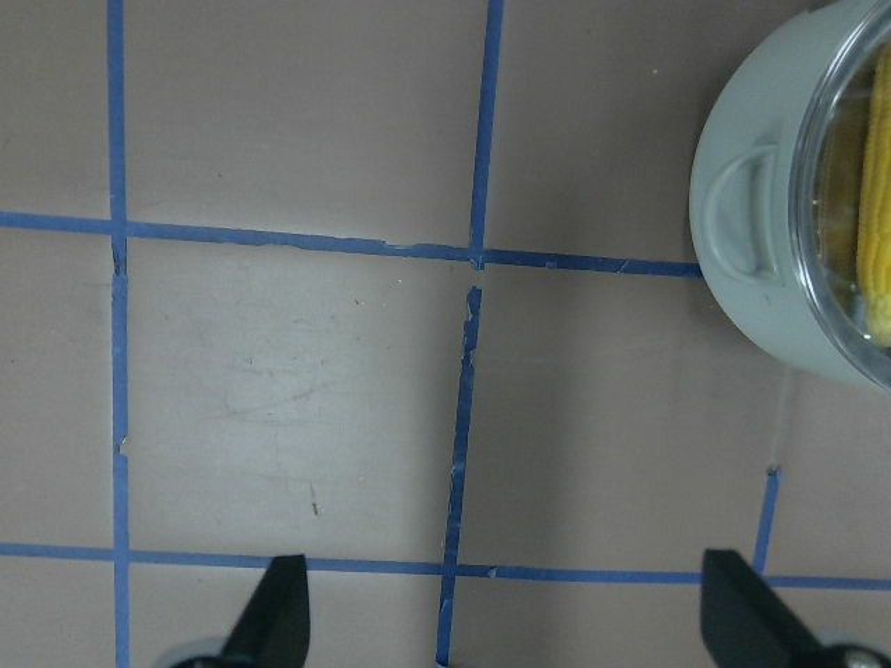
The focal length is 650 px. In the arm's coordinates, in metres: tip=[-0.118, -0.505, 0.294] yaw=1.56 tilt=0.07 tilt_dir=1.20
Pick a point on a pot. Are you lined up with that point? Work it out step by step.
Pot: at (752, 265)
Going straight down, the gripper lands at: (441, 360)
Error right in the image ≈ 0.162 m
Error up in the image ≈ 0.066 m
Image right, in the arm's axes = (cos(yaw), sin(yaw)) = (cos(1.56), sin(1.56)) = (0.011, 1.000)
Image up, in the arm's axes = (-sin(yaw), cos(yaw)) = (-1.000, 0.011)
Move = error right · image right + error up · image up = 0.162 · (0.011, 1.000) + 0.066 · (-1.000, 0.011) = (-0.064, 0.163) m
Goal = tip + move = (-0.118, -0.505) + (-0.064, 0.163) = (-0.182, -0.342) m
Length of the move = √((-0.064)² + 0.163²) = 0.175 m
Lined up (within 0.02 m)? 0.175 ≥ 0.02, so no
